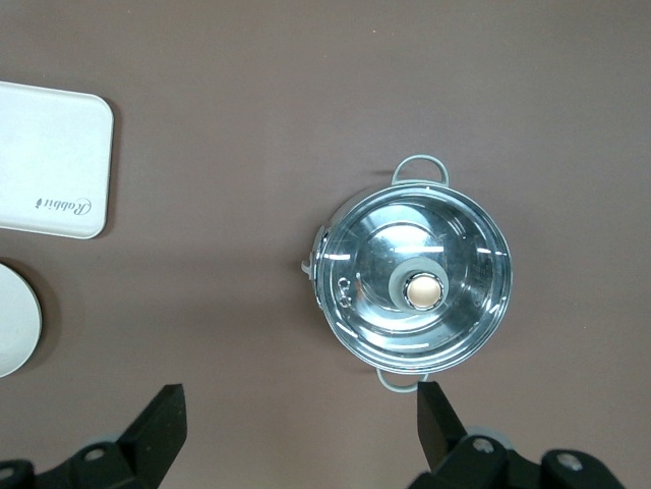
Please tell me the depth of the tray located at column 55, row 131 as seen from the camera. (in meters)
It's 0.595 meters away.
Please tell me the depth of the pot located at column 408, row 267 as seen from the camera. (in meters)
It's 0.454 meters away.
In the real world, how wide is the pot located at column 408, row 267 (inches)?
Somewhere near 9.6 inches.
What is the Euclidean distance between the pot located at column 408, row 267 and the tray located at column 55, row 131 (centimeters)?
Looks like 56.4 centimeters.
